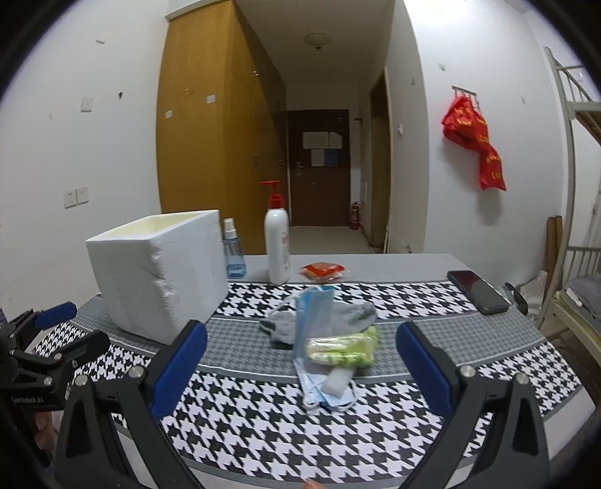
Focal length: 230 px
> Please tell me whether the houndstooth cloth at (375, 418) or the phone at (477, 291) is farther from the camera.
The phone.
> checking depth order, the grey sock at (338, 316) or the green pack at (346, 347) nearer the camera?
The green pack.
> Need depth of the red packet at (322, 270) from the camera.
462 millimetres.
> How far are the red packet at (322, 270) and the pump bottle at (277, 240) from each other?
111 millimetres.
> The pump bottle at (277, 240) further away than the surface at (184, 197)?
No.
